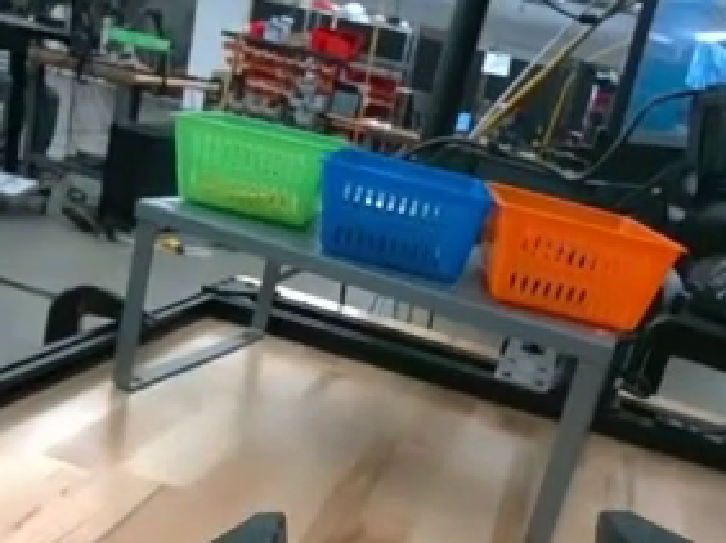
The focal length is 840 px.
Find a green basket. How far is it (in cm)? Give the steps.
Position in the image: (248, 160)
Edge pixels: (241, 212), (263, 122)
Span in the image = sqrt((263 - 241)**2 + (212 - 122)**2) = 93 px
True span ~ 6.2 cm
Distance = focal length * true span / span in the image = 840 * 6.2 / 93 = 56.0 cm
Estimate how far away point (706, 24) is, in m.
1.11
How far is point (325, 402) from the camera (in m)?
0.67
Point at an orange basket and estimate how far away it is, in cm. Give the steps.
Position in the image: (580, 261)
Edge pixels: (489, 239), (663, 285)
Span in the image = sqrt((663 - 489)**2 + (285 - 239)**2) = 180 px
True span ~ 10.7 cm
Distance = focal length * true span / span in the image = 840 * 10.7 / 180 = 49.9 cm
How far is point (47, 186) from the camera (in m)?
4.76
